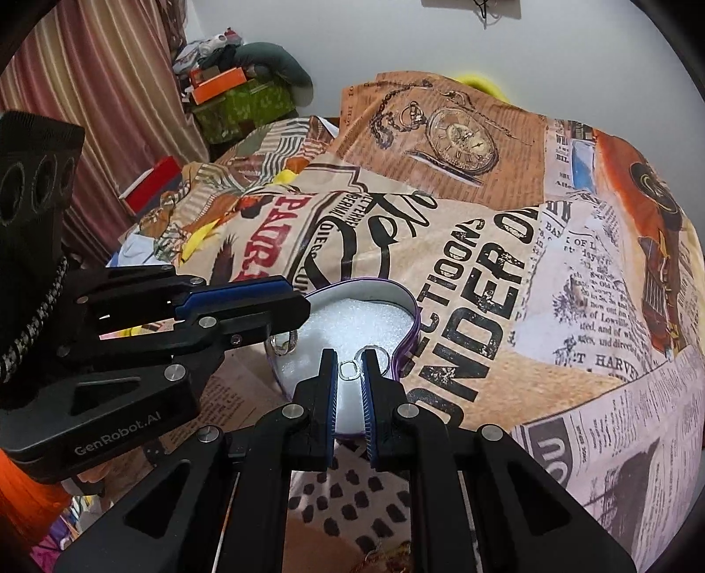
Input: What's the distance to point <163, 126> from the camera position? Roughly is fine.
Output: approximately 1.13m
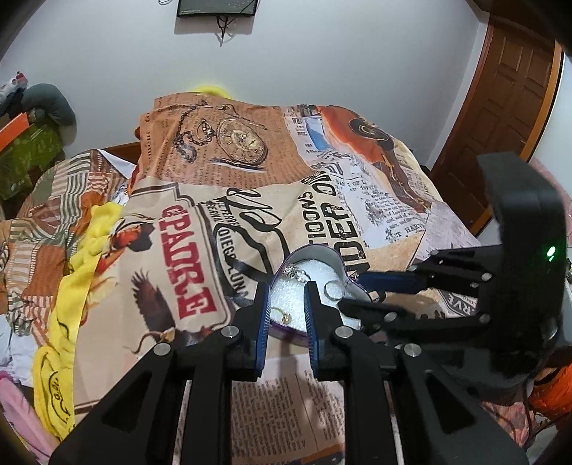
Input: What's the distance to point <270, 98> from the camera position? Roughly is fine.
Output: approximately 1.18m
